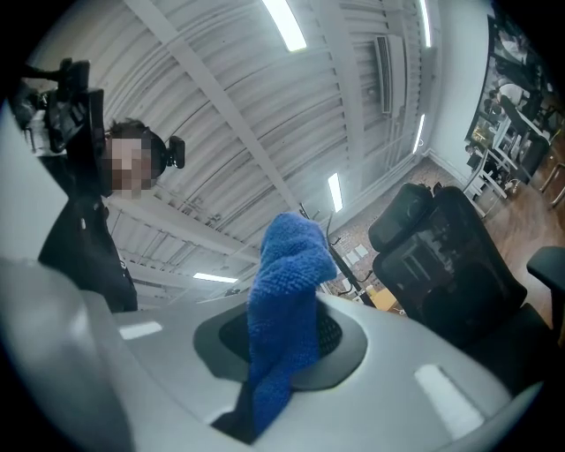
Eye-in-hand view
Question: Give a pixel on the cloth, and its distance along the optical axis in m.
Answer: (284,309), 0.07 m

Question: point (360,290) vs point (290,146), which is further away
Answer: Point (290,146).

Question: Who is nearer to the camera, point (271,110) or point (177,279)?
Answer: Point (271,110).

